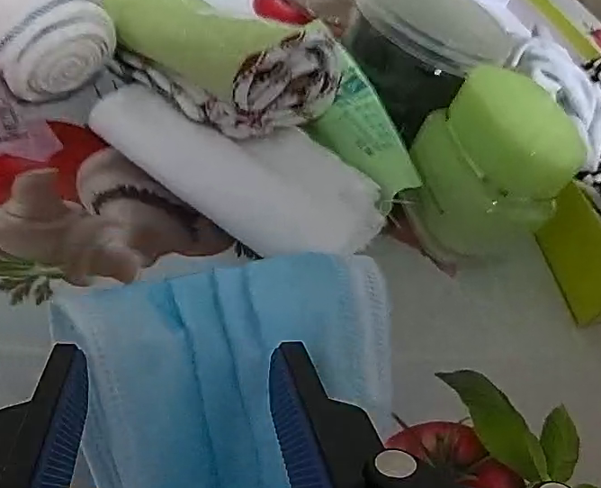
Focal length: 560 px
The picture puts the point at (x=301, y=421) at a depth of 9.7 cm.
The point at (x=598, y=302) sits 20.5 cm from the camera.
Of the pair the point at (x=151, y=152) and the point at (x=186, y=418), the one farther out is the point at (x=151, y=152).
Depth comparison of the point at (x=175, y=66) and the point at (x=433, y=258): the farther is the point at (x=433, y=258).
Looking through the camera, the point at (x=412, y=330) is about 18.5 cm away.
